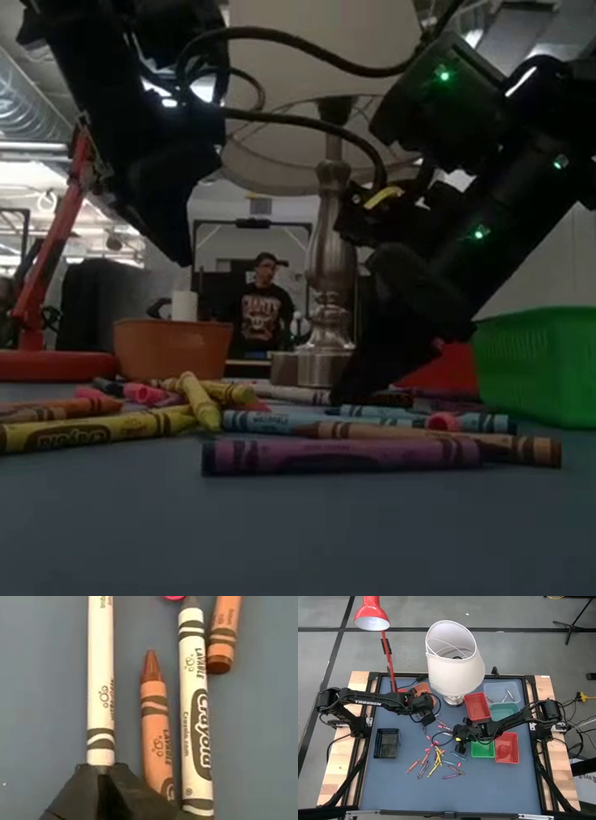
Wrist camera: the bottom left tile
The white crayon near <101, 650> sits 117 mm from the camera.
Pixel <263, 790> sits 119 mm from the camera.
Pixel <81, 803> sits 77 mm from the camera.
